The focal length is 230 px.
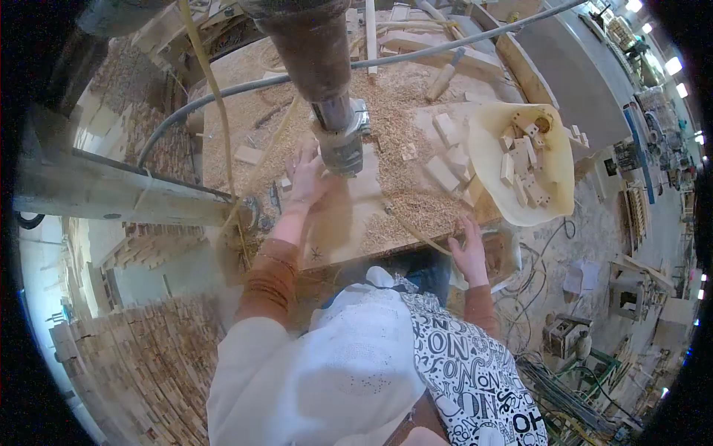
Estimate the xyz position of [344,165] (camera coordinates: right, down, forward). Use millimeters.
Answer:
(-27, -79, 340)

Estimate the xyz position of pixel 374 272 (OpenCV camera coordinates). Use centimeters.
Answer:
(2.8, 13.1, 53.2)

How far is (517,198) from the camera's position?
554 millimetres

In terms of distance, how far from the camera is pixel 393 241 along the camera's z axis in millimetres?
547

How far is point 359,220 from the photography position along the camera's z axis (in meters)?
0.554

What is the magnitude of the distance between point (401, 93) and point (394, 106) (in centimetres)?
7.8

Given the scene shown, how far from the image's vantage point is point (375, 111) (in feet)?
1.823

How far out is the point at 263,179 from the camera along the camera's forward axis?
0.548 meters

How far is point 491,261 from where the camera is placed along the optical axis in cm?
105.7

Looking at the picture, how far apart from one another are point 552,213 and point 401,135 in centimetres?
55.1

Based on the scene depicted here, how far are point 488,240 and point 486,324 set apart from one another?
0.803 m

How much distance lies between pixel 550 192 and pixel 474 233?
0.394 meters

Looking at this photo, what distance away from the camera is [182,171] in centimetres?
126.2

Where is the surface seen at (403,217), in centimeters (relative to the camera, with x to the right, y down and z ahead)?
(9.8, 0.2, 54.4)

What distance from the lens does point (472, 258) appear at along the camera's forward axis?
0.443m

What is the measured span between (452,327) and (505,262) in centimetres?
94.3

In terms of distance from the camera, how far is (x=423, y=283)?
721 mm

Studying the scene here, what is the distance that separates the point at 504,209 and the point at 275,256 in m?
0.530
